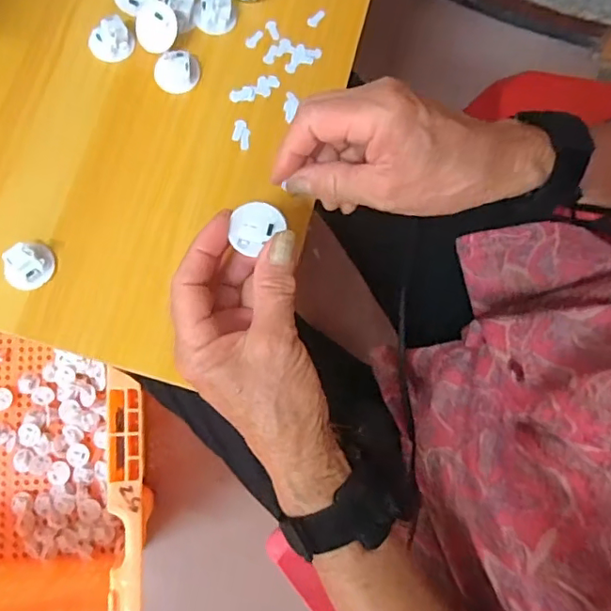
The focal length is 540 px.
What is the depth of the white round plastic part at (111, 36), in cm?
40.0
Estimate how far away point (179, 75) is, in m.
0.390
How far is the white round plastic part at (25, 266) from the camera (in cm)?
35.8
